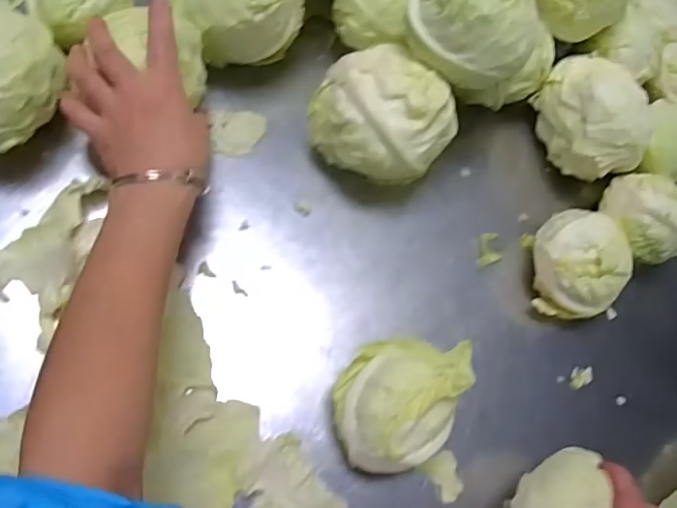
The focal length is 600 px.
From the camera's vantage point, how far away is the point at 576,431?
1.543 feet

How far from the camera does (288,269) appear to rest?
454 mm

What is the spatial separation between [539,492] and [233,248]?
0.941ft

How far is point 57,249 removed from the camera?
40.4cm

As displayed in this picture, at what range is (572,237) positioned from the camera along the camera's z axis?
1.496ft

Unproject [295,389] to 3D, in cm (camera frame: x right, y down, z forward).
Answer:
(-3.1, 9.8, 42.5)

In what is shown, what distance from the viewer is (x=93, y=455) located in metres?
0.228

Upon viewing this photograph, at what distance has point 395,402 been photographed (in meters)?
0.366

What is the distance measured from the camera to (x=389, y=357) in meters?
0.380

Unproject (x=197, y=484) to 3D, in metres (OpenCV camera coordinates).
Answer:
(-0.096, 0.157, 0.378)

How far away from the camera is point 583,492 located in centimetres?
35.7

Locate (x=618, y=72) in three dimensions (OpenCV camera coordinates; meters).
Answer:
(0.248, -0.164, 0.472)

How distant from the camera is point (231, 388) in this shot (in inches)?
16.45
